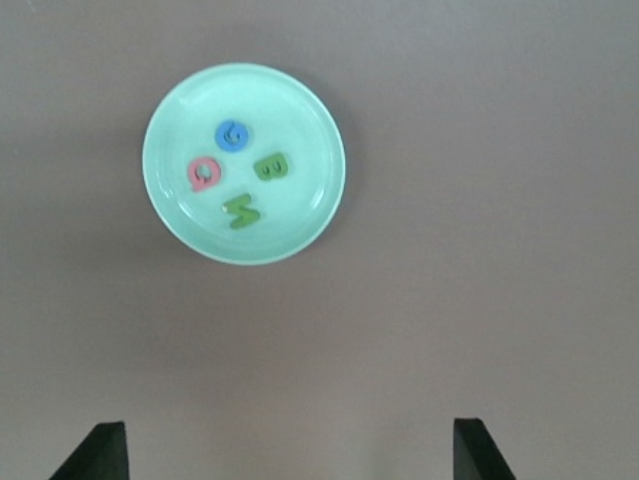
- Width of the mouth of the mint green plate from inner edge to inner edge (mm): 188 millimeters
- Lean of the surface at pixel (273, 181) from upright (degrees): 85°
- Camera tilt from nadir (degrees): 18°
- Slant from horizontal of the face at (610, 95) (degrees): 0°
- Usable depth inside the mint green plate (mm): 21 millimeters
